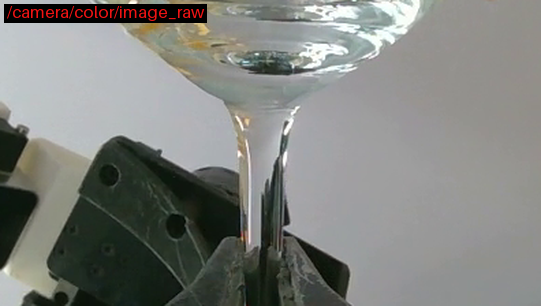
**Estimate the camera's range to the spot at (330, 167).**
about 849 millimetres

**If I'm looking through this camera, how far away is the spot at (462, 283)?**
about 840 millimetres

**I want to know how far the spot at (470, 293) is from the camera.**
about 840 millimetres

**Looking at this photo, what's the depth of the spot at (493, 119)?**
about 830 millimetres

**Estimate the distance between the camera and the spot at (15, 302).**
about 875 millimetres

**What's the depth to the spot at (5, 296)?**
about 876 millimetres

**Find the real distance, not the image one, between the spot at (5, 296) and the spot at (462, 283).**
about 664 millimetres

